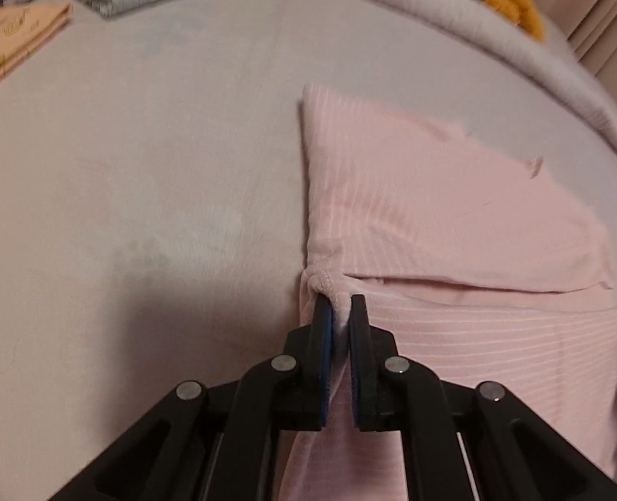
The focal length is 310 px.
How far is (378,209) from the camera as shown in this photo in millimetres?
153

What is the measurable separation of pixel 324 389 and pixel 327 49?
28.5 centimetres

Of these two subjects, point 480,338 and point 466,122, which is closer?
point 480,338

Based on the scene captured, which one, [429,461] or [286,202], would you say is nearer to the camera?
[429,461]

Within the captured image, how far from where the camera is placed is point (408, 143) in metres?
0.194

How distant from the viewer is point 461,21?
34.9 centimetres

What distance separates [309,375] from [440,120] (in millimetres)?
226

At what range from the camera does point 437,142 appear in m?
0.205

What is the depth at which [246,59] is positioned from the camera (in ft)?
0.693

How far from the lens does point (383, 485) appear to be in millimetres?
99

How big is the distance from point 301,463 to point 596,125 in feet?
2.648

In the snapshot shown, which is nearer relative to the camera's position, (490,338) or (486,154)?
(490,338)

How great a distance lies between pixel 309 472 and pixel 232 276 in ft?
0.302

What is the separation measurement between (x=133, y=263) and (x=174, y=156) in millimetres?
66

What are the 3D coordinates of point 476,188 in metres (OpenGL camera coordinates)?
(0.120, 0.044, -0.192)

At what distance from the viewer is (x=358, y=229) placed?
14.6 centimetres

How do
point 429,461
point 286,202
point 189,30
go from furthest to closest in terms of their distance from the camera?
1. point 189,30
2. point 286,202
3. point 429,461

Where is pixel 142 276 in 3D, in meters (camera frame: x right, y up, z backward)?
(-0.076, -0.013, -0.126)

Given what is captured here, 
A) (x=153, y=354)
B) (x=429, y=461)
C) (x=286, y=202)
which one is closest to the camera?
(x=429, y=461)

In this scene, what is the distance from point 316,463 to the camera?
102 millimetres

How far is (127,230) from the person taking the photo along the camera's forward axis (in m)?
0.132

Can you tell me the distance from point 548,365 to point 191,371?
20.7 centimetres

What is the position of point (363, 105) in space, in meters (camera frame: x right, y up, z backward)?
(0.038, 0.104, -0.200)
